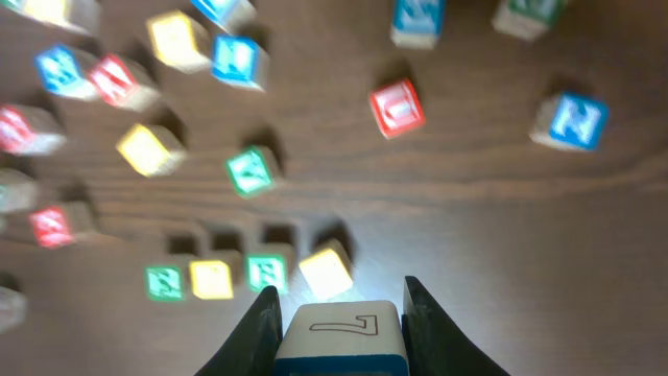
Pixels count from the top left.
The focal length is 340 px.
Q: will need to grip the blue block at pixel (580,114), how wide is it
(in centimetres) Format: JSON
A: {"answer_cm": 3.2}
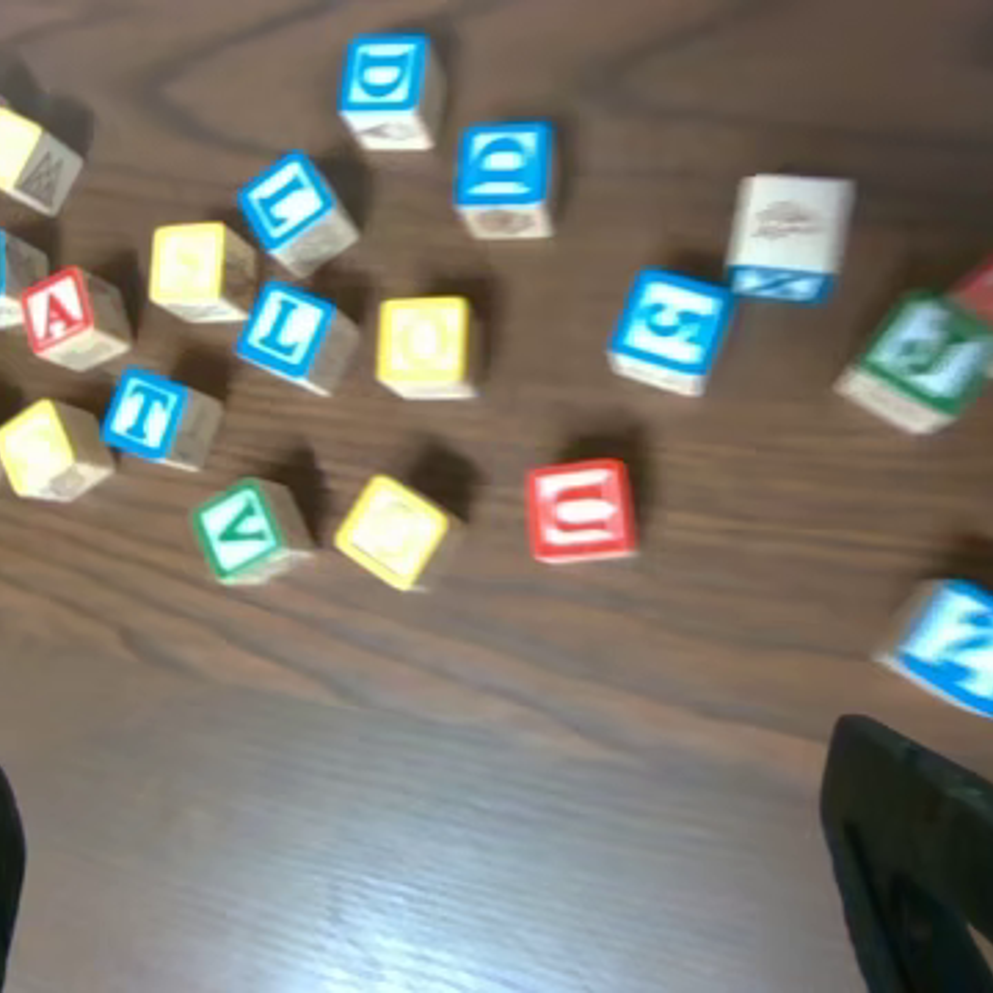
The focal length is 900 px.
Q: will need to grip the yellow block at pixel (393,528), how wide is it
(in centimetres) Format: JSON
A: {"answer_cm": 3.1}
